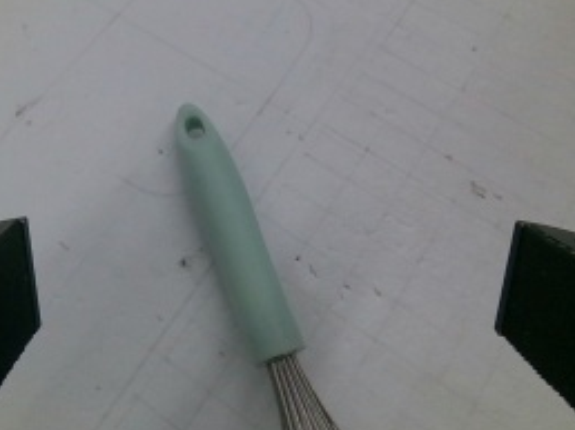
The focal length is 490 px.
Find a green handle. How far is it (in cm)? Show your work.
Pixel: (226, 219)
Edges: (206, 241), (257, 222)
Size in the image = sqrt((257 - 206)^2 + (241 - 222)^2) = 54 px
True size ≈ 2.3 cm
Depth = focal length * true size / size in the image = 490 * 2.3 / 54 = 20.9 cm
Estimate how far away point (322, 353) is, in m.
0.209
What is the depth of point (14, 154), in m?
0.243
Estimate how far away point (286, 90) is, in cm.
25.4
